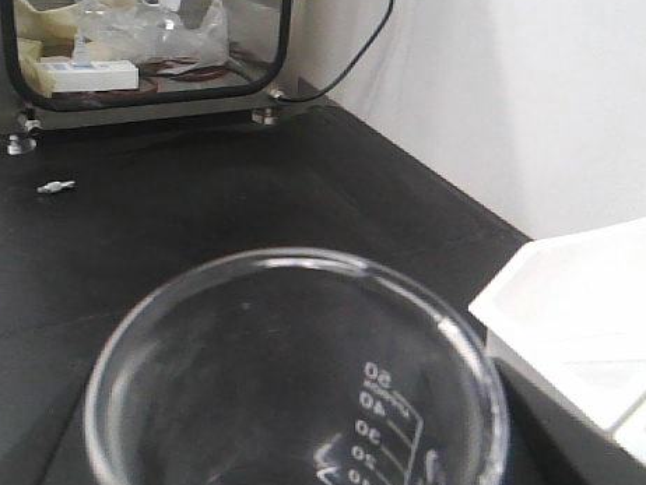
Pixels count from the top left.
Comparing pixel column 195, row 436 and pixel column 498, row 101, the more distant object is pixel column 498, row 101.
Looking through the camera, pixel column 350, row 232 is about 33.8 inches away.
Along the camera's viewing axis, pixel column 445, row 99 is 39.1 inches out.
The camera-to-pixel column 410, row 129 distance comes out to 42.3 inches.
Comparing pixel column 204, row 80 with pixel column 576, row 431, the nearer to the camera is pixel column 576, row 431.
